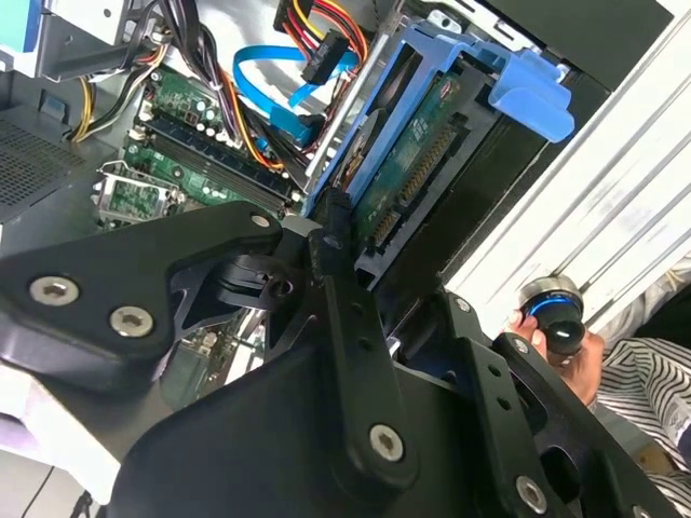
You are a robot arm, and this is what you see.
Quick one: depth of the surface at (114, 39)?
Approximately 20.7cm.

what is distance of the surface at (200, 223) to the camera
Approximately 9.6cm.

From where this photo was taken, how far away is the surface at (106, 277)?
Approximately 7.1cm.

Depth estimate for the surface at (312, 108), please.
Approximately 37.6cm.

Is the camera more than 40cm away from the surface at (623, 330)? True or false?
True.

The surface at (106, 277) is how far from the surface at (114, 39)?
Approximately 18.9cm.

